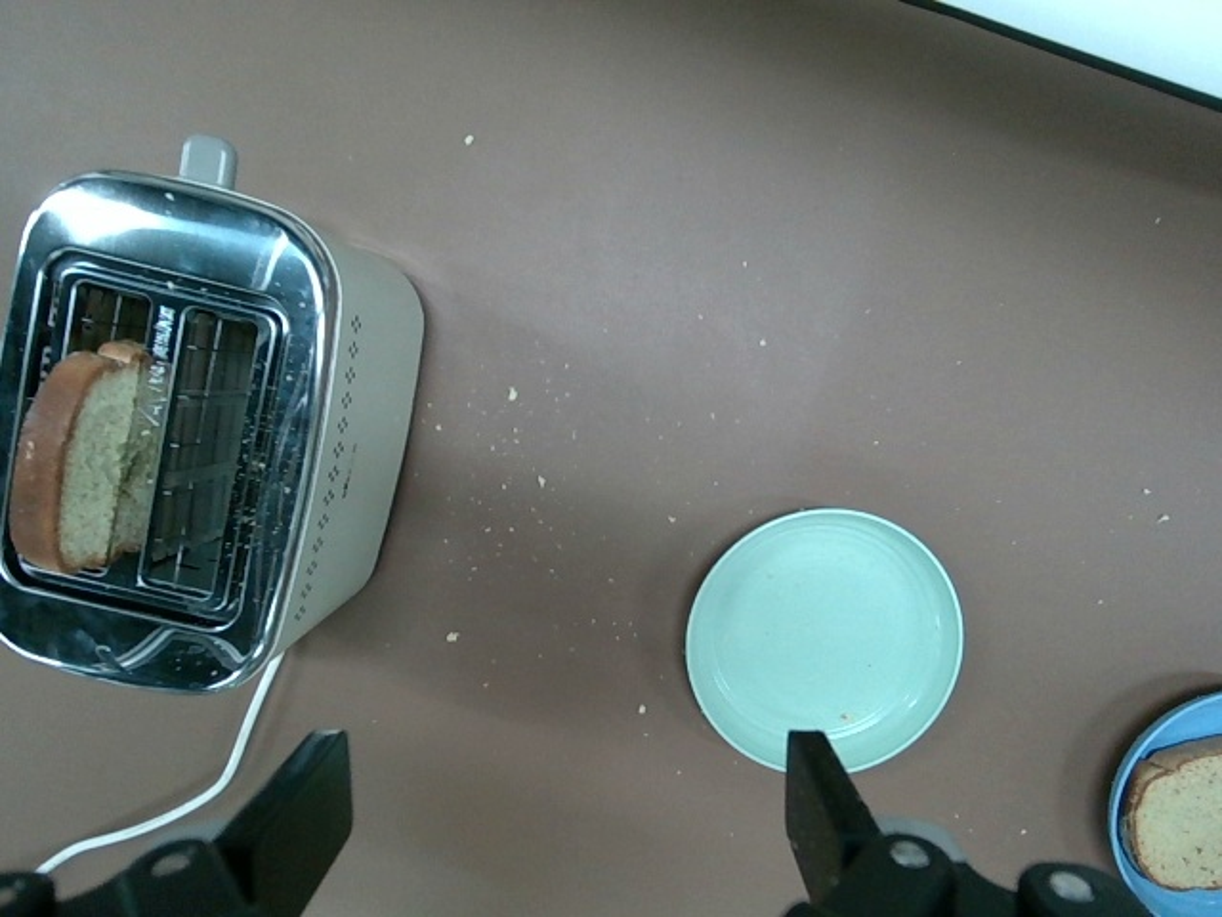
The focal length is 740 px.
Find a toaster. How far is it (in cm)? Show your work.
Location: (281, 335)
Edges: (158, 687), (236, 191)
Span in pixels = sqrt((236 - 158)**2 + (687 - 191)**2) = 502 px
Real span ~ 24.5 cm
Distance = focal length * real span / span in pixels = 740 * 24.5 / 502 = 36.1 cm
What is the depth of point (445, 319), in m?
0.523
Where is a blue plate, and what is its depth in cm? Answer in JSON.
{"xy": [1194, 721], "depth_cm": 55.1}
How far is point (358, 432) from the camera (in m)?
0.414
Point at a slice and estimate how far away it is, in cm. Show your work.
Location: (69, 467)
Edges: (53, 571), (90, 352)
Span in pixels = sqrt((90 - 53)**2 + (571 - 352)**2) = 222 px
Real span ~ 9.6 cm
Distance = focal length * real span / span in pixels = 740 * 9.6 / 222 = 32.0 cm
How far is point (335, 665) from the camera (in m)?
0.552
